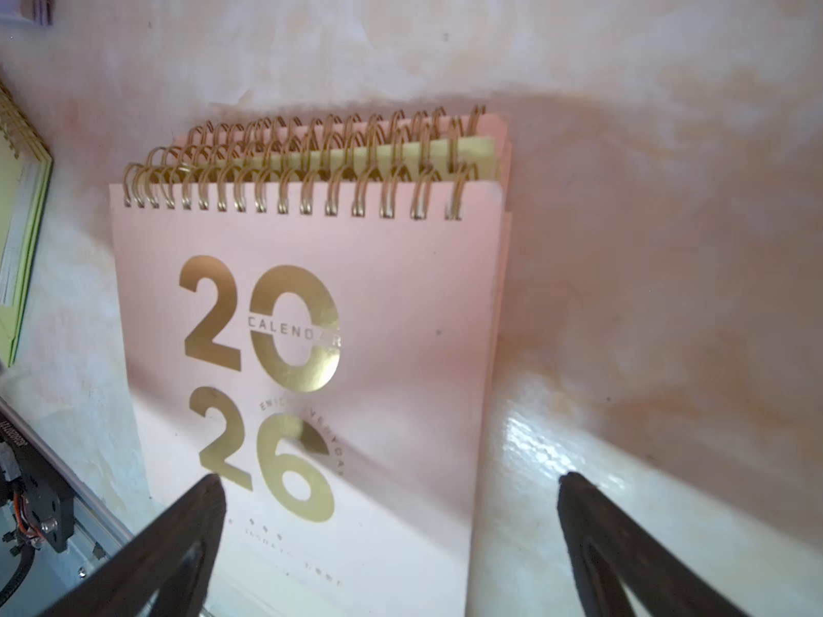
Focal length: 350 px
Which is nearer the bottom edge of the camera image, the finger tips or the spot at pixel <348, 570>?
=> the spot at pixel <348, 570>
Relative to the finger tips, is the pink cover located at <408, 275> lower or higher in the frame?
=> higher
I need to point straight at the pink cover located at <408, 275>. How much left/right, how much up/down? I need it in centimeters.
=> 0.4 centimetres right, then 5.4 centimetres up
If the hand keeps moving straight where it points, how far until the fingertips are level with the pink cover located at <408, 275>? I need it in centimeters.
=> 1.9 centimetres
